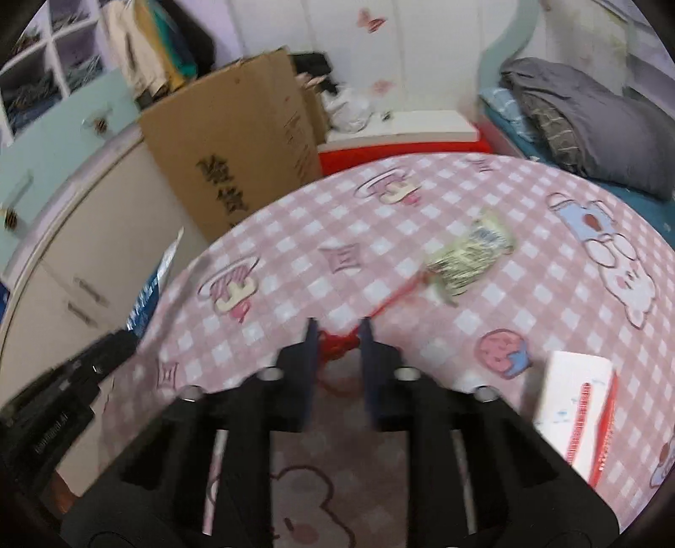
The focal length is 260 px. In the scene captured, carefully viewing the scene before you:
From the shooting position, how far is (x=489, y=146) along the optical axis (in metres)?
0.879

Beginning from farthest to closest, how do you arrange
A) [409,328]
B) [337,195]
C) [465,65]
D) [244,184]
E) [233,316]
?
1. [465,65]
2. [244,184]
3. [337,195]
4. [233,316]
5. [409,328]

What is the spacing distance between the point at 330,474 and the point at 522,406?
9.2 centimetres

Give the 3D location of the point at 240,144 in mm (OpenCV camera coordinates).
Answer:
(-264, -305, 611)

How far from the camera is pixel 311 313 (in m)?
0.141

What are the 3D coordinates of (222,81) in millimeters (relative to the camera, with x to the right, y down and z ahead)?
(-276, -420, 461)

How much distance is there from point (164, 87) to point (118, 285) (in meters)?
0.694

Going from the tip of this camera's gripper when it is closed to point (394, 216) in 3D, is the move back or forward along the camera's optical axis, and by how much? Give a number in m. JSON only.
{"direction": "forward", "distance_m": 0.048}

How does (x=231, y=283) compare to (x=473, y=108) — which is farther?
(x=473, y=108)

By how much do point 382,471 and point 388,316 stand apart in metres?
0.078

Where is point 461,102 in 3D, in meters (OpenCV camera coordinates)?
(0.609, -0.779, 1.019)

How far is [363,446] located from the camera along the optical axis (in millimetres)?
91

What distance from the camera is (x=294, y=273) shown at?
16.2 centimetres

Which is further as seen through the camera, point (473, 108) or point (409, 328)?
point (473, 108)

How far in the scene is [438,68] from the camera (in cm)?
90.5

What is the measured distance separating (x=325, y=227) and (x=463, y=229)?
0.096 metres

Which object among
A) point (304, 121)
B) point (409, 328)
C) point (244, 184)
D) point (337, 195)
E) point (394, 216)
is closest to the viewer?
point (409, 328)

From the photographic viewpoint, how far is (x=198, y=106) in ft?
1.676

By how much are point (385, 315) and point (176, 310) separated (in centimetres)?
14.7

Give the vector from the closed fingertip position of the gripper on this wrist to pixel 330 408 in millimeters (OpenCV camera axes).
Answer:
(-5, 32, -24)

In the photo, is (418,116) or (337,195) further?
(418,116)

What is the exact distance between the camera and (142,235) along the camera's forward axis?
0.637 metres

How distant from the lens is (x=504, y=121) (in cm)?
82.3

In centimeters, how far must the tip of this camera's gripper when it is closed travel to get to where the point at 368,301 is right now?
2.2

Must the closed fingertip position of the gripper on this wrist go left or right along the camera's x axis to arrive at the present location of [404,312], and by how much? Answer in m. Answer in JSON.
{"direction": "right", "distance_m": 0.033}

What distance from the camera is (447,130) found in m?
0.902

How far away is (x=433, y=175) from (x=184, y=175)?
30.71 inches
